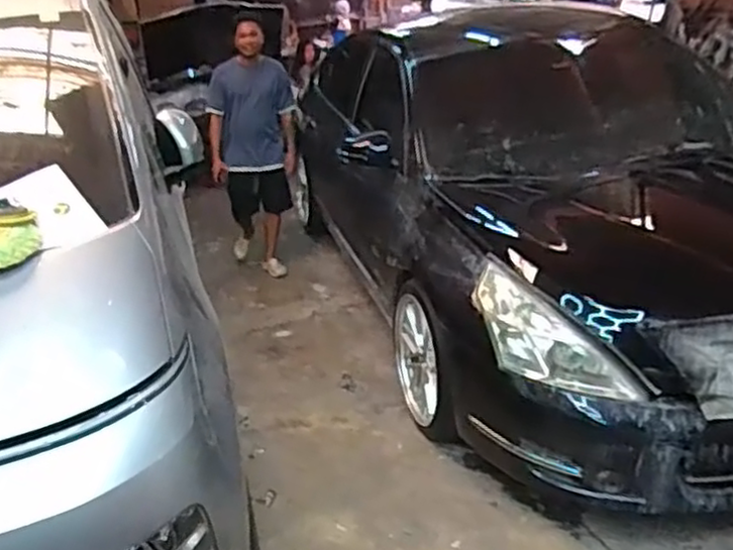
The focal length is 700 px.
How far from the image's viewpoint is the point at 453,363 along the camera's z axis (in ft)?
9.194

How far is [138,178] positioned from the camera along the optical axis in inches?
82.72

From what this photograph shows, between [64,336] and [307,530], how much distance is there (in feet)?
3.982

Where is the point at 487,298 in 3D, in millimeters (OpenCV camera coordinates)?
(391, 100, 2593)

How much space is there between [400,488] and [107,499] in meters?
1.566

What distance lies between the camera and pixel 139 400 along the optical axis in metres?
1.598

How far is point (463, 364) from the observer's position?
2.759m

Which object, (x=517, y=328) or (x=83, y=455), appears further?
(x=517, y=328)

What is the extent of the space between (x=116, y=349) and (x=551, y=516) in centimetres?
170.0

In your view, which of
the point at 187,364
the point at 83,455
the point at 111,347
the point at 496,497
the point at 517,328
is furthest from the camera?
the point at 496,497

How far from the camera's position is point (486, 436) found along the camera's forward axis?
2749mm

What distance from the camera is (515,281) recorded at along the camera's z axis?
2.614 m

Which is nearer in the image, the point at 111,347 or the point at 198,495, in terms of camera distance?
the point at 198,495

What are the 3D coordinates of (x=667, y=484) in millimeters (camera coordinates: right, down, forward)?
(905, 671, 2367)

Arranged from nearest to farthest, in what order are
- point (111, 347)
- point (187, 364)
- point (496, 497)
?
point (187, 364) → point (111, 347) → point (496, 497)

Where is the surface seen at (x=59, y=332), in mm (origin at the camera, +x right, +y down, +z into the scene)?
(-882, 165, 1888)

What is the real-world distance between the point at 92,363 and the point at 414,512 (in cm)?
139.7

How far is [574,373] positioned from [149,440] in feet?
4.669

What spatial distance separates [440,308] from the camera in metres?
2.817

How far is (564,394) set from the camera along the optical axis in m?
2.431

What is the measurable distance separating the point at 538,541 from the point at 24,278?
6.261 feet

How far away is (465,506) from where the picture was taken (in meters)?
2.736

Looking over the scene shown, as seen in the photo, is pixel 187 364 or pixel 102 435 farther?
pixel 187 364
